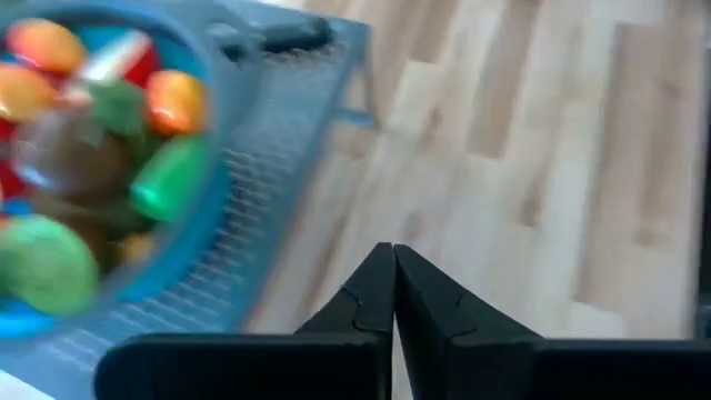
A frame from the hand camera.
In end-effector terms, how much left/right and up/down until the tool tip points at the orange fruit located at 28,93?
(1) 19.4 cm left; 4.5 cm down (2) 19.4 cm right; 4.5 cm up (3) 19.4 cm left; 4.5 cm up (4) 19.4 cm right; 4.5 cm down
(3) 19.4 cm left; 4.5 cm up
With 30 cm more along my pointing direction, would I still be short of the orange fruit located at 28,93?
(1) No (2) Yes
(1) No
